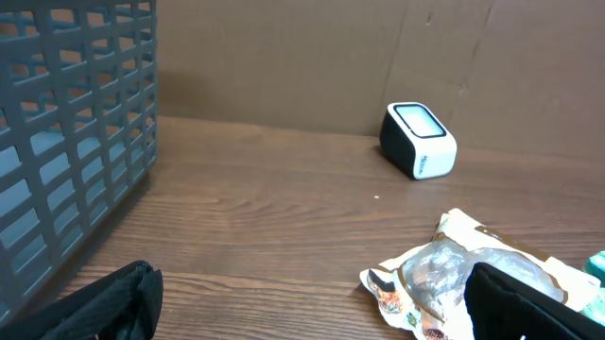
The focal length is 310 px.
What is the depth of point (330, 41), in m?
0.55
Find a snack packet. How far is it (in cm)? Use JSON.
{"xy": [417, 281], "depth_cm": 28.4}
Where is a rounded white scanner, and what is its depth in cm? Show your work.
Position in the image: (417, 141)
Edge pixels: (386, 111), (447, 172)
Size in the image = sqrt((447 - 386)^2 + (172 - 111)^2) = 86 px
Physical size: about 14.1 cm
Distance = focal length * physical size / size in the image = 310 * 14.1 / 86 = 50.8 cm
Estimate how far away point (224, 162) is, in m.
0.48
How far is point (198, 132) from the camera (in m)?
0.56
